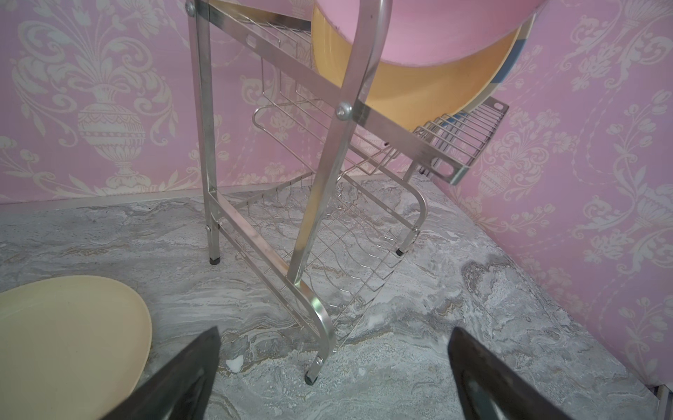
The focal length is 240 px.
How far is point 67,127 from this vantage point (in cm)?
35.4

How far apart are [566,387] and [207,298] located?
646 mm

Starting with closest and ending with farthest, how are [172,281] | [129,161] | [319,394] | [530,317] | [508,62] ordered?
[508,62] < [319,394] < [172,281] < [129,161] < [530,317]

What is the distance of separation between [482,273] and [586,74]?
0.500m

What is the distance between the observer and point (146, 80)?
0.361 metres

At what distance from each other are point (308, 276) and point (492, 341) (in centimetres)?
37.4

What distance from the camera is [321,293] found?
1.366 feet

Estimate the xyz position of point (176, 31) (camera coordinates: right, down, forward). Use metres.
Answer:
(-0.228, -0.237, 0.341)

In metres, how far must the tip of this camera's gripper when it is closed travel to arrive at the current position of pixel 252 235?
0.202

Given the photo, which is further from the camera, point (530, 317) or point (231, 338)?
point (530, 317)

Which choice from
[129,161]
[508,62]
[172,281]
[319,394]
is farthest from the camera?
[129,161]

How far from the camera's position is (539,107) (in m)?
0.628

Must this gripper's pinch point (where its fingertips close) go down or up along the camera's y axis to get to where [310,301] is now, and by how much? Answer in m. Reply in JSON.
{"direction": "down", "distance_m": 0.039}

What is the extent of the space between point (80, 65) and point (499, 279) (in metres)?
0.878

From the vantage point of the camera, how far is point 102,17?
0.300m

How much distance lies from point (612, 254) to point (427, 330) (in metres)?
0.510

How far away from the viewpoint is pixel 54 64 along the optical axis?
1.009ft

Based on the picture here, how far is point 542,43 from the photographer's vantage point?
60.8 cm

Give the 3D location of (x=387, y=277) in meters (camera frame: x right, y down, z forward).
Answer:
(0.110, 0.138, 0.486)

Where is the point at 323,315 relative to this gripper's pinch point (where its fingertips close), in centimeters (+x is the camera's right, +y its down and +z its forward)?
(-1.0, 5.2, 14.2)

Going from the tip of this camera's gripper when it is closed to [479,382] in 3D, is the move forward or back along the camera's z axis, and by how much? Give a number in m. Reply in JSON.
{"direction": "back", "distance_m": 0.017}

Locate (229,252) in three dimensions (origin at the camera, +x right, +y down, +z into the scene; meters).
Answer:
(-0.185, 0.077, 0.418)

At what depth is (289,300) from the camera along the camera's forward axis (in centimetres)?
38.9

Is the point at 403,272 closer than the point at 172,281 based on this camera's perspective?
No

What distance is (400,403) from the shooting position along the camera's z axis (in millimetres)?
334

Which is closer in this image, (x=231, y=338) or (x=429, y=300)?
(x=231, y=338)

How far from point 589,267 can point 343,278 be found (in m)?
0.630
